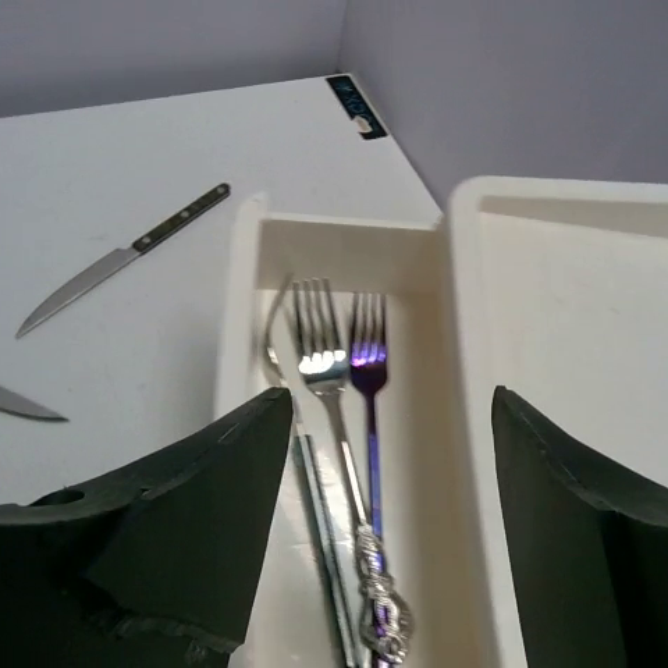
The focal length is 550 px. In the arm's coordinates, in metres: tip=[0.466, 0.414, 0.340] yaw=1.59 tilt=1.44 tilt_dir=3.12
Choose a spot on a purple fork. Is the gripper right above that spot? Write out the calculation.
Purple fork: at (368, 355)
Spot straight below the gripper: (316, 526)
Offset right in the image ≈ 0.019 m
Offset up in the image ≈ 0.096 m
Image right, in the arm's axes = (cos(yaw), sin(yaw)) = (cos(1.59), sin(1.59)) = (-0.019, 1.000)
Image up, in the arm's axes = (-sin(yaw), cos(yaw)) = (-1.000, -0.019)
Move = offset right * image right + offset up * image up = 0.019 * (-0.019, 1.000) + 0.096 * (-1.000, -0.019) = (-0.096, 0.017) m
Target = tip + move = (0.466, 0.414) + (-0.096, 0.017) = (0.370, 0.431) m
Length of the move = sqrt((-0.096)^2 + 0.017^2) = 0.097 m
Lined up (within 0.02 m)? 0.097 >= 0.02, so no
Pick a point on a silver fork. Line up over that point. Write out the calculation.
Silver fork: at (316, 363)
Spot straight below the gripper: (316, 526)
Offset right in the image ≈ -0.010 m
Offset up in the image ≈ 0.089 m
Image right, in the arm's axes = (cos(yaw), sin(yaw)) = (cos(1.59), sin(1.59)) = (-0.019, 1.000)
Image up, in the arm's axes = (-sin(yaw), cos(yaw)) = (-1.000, -0.019)
Move = offset right * image right + offset up * image up = -0.010 * (-0.019, 1.000) + 0.089 * (-1.000, -0.019) = (-0.089, -0.012) m
Target = tip + move = (0.466, 0.414) + (-0.089, -0.012) = (0.377, 0.402) m
Length of the move = sqrt((-0.089)^2 + (-0.012)^2) = 0.090 m
Lined up before moving (within 0.02 m)? 0.090 >= 0.02, so no
